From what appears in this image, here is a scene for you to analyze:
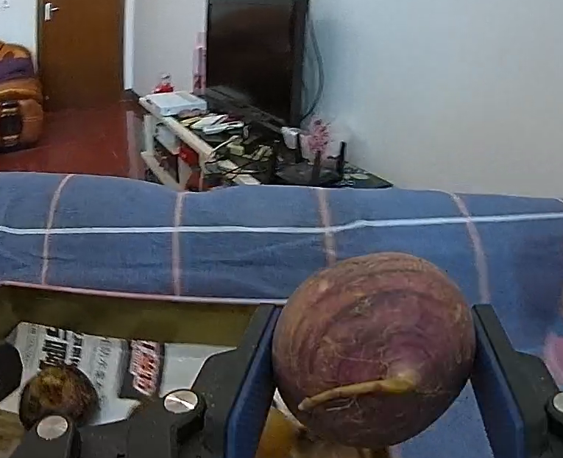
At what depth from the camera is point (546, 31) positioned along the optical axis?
2.619 ft

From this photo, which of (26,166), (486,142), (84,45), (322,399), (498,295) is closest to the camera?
(322,399)

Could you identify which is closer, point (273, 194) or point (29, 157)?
point (273, 194)

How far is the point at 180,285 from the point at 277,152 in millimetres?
1218

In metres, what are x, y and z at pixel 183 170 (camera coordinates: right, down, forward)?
(-0.435, -0.249, 1.954)

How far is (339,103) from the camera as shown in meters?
1.477

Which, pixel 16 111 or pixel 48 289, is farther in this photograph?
pixel 16 111

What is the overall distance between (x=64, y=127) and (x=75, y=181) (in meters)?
3.523

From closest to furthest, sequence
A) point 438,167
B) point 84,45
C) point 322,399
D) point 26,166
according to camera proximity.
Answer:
point 322,399 < point 438,167 < point 26,166 < point 84,45

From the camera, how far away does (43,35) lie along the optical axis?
3.452 metres

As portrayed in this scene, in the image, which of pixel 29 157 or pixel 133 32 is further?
pixel 133 32

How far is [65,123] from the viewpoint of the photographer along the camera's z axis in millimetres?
3434

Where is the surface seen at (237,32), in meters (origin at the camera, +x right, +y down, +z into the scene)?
(-0.202, -0.779, 1.704)

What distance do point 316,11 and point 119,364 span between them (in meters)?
1.531

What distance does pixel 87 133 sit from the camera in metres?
3.193

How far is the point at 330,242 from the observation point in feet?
0.863

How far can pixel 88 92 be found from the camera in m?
3.919

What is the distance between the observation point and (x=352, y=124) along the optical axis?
1.441m

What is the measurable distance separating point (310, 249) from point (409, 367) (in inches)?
7.07

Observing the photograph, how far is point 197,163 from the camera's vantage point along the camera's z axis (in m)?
1.789

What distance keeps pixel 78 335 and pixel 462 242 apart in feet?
0.762

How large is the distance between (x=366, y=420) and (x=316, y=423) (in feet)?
0.037

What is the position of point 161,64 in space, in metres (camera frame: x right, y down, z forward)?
(-0.937, -1.195, 3.157)
